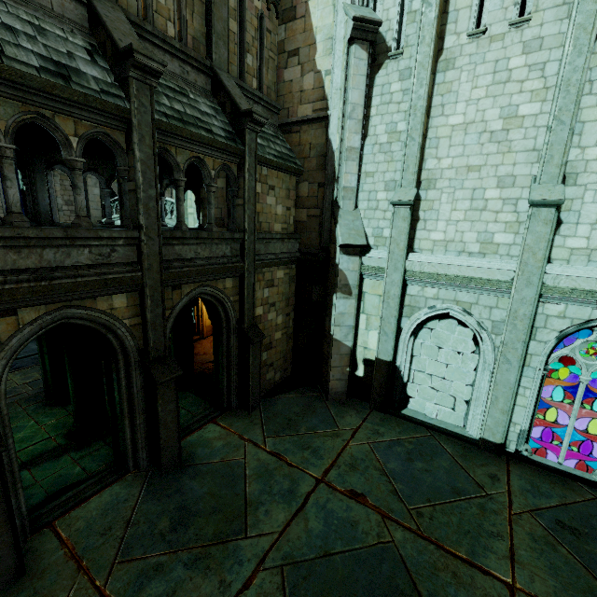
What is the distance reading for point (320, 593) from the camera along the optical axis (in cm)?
522

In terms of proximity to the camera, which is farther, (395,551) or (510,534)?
(510,534)

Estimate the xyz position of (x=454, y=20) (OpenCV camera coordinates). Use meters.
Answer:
(4.35, -7.72, 8.30)

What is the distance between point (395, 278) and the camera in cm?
952

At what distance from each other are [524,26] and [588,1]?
1.24 m

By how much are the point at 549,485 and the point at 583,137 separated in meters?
8.77

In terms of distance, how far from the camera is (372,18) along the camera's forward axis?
28.3 feet

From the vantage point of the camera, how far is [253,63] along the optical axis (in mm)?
10047

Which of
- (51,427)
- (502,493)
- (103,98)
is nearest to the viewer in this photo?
(103,98)

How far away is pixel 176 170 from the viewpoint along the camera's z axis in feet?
23.7

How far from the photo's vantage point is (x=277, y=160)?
382 inches

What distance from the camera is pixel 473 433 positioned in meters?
9.36

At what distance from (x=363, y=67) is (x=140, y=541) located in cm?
1345

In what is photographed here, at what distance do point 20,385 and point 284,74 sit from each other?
15.8 m

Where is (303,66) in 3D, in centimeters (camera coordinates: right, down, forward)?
(18, -831, 1070)

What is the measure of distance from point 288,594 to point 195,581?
1.67 m

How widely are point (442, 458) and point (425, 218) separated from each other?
7.07 m

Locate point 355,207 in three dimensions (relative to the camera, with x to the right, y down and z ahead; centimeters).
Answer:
(198, -314, 1031)

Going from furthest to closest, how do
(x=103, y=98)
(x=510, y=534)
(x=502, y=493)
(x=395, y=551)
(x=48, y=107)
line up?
(x=502, y=493), (x=510, y=534), (x=395, y=551), (x=103, y=98), (x=48, y=107)

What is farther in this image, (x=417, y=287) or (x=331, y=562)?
(x=417, y=287)

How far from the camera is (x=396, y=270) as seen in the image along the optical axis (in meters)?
9.45

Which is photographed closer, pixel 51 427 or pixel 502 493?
pixel 502 493

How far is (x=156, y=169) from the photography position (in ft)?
20.8
